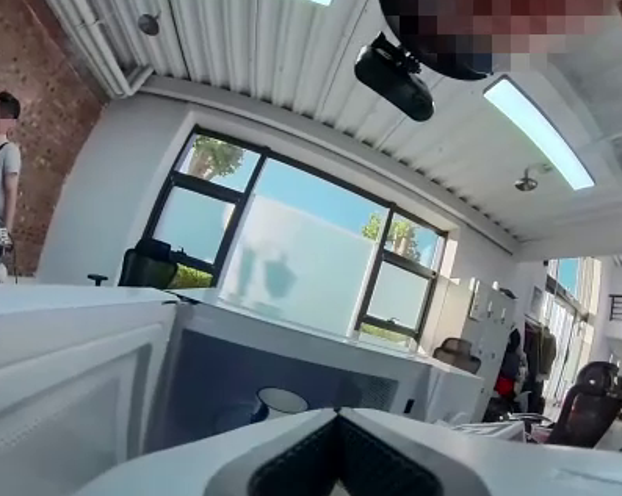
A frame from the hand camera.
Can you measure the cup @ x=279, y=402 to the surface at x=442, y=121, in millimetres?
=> 2481 mm.
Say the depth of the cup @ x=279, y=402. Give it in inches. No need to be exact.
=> 10 in.
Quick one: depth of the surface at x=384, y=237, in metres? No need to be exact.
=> 2.98 m.
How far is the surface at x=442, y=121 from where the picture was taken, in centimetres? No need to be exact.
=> 192 cm.
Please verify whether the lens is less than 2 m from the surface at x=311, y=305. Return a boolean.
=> False
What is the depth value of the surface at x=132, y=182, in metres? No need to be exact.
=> 2.25 m.
